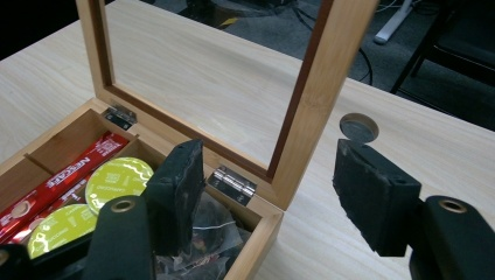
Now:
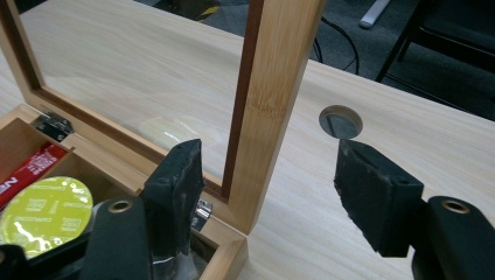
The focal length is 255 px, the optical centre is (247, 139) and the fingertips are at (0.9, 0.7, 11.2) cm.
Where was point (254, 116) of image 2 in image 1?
[305, 110]
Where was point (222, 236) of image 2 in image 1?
[264, 210]
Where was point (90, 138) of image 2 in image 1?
[152, 127]
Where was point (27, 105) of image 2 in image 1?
[97, 99]
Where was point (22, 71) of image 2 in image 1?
[101, 71]
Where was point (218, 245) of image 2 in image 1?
[262, 217]
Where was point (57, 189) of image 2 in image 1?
[128, 167]
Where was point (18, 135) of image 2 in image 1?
[88, 123]
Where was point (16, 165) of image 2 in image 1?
[84, 148]
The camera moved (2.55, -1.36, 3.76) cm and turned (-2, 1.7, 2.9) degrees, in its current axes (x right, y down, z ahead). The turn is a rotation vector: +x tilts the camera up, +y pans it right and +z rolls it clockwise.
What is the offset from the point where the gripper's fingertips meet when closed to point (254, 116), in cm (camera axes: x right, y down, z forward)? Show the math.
In image 1: (305, 110)
Lens distortion: small
Without the rotation = (305, 110) rotated by (2, -1.7, -2.9) degrees = (296, 98)
Disparity in x = 296 − 254 = 42 px
Pixels from centre = 296 − 247 = 49 px
Depth = (focal length × move right − pixels from centre × move ahead) ÷ disparity = (255 × 2.55 − 49 × 3.76) ÷ 42 = (650.25 − 184.24) ÷ 42 = 466.01 ÷ 42 = 11.1 cm
Right of the camera = (x − centre x) × depth ÷ focal length = (254 − 247) × 11.1 ÷ 255 = 0.3 cm
Down from the camera = (y − centre y) × depth ÷ focal length = (116 − 139) × 11.1 ÷ 255 = -1.0 cm
Offset = (right, down, depth) − fingertips = (0.3, -1.0, 11.1) − (0.9, 0.7, 11.2) = (-0.6, -1.7, -0.1) cm
Would closing now pinch that exact spot? maybe
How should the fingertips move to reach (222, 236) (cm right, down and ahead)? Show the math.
In image 1: (264, 210)
Lens distortion: small
Without the rotation = (264, 210) rotated by (2, -1.7, -2.9) degrees = (260, 200)
Disparity in x = 260 − 222 = 38 px
Pixels from centre = 260 − 247 = 13 px
Depth = (focal length × move right − pixels from centre × move ahead) ÷ disparity = (255 × 2.55 − 13 × 3.76) ÷ 38 = (650.25 − 48.88) ÷ 38 = 601.37 ÷ 38 = 15.8 cm
Right of the camera = (x − centre x) × depth ÷ focal length = (222 − 247) × 15.8 ÷ 255 = -1.5 cm
Down from the camera = (y − centre y) × depth ÷ focal length = (236 − 139) × 15.8 ÷ 255 = 6.0 cm
Offset = (right, down, depth) − fingertips = (-1.5, 6.0, 15.8) − (0.9, 0.7, 11.2) = (-2.4, 5.3, 4.6) cm
Would closing now pinch that exact spot? no
